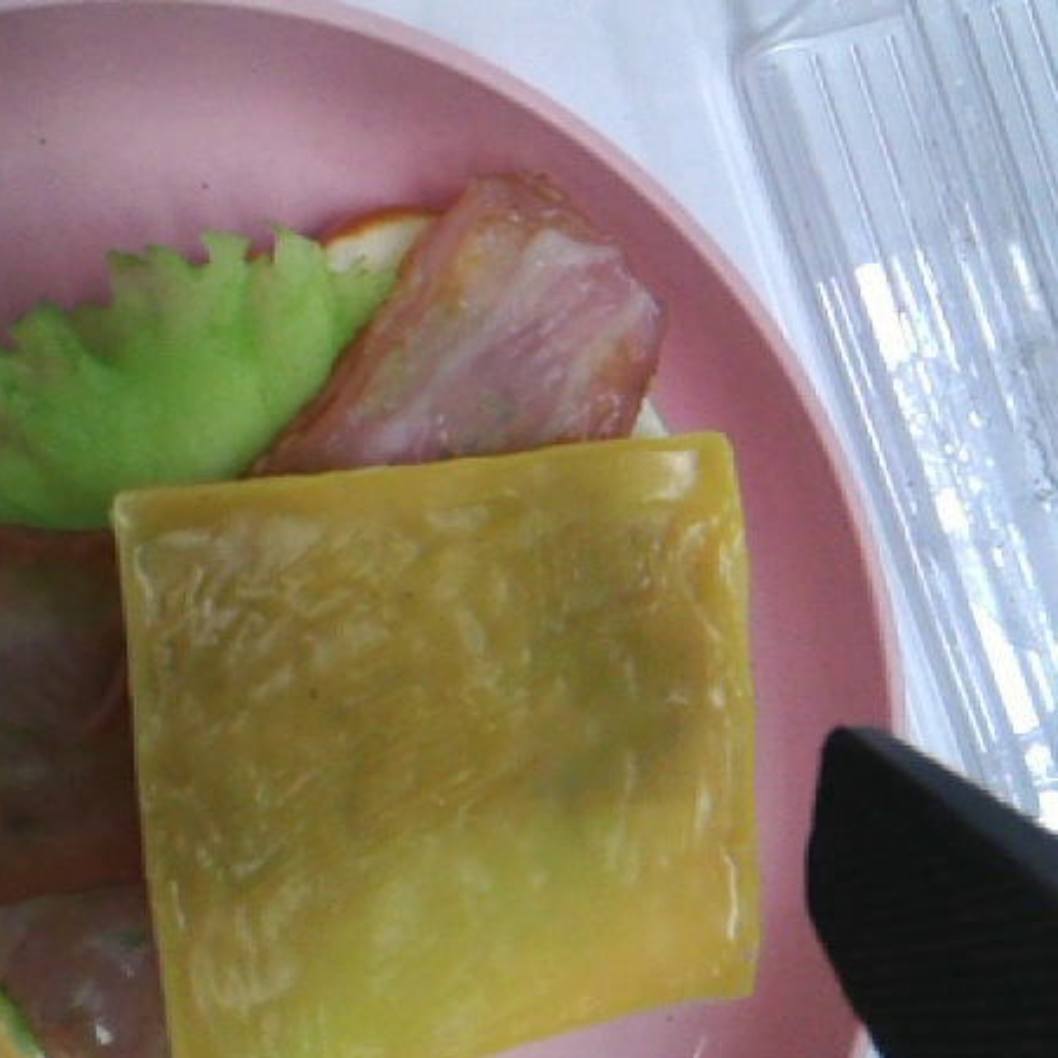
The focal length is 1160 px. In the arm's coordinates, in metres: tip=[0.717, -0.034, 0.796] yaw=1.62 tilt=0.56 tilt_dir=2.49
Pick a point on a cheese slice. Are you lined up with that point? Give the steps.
Cheese slice: at (443, 715)
Where the gripper would land: (301, 780)
Offset right in the image ≈ 0.018 m
Offset up in the image ≈ 0.007 m
Image right, in the arm's axes = (cos(yaw), sin(yaw)) = (cos(1.62), sin(1.62)) = (-0.049, 0.999)
Image up, in the arm's axes = (-sin(yaw), cos(yaw)) = (-0.999, -0.049)
Move = offset right × image right + offset up × image up = 0.018 × (-0.049, 0.999) + 0.007 × (-0.999, -0.049) = (-0.008, 0.018) m
Target = tip + move = (0.717, -0.034) + (-0.008, 0.018) = (0.709, -0.016) m
Distance to move = √((-0.008)² + 0.018²) = 0.01970 m
Lined up (within 0.02 m)? 0.01970 < 0.02, so yes
